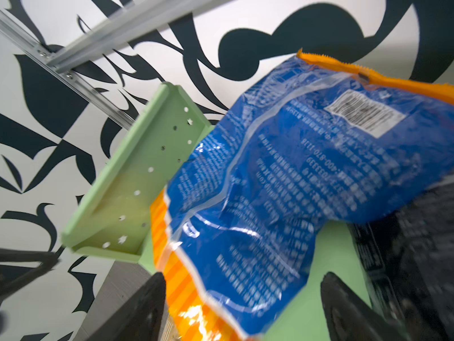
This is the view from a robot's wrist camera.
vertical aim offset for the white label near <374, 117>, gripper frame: Up: 6.4 centimetres
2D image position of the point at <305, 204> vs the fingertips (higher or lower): Higher
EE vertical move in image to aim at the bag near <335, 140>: Up
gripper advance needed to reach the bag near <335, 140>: 4.7 centimetres
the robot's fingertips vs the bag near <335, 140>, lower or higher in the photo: Lower
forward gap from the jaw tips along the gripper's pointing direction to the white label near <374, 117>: 5.2 centimetres
